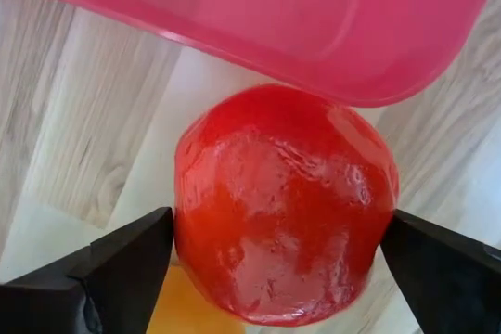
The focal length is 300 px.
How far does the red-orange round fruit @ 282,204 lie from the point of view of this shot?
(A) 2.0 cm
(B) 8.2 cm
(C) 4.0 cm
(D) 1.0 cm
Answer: B
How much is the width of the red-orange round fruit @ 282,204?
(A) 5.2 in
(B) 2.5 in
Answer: B
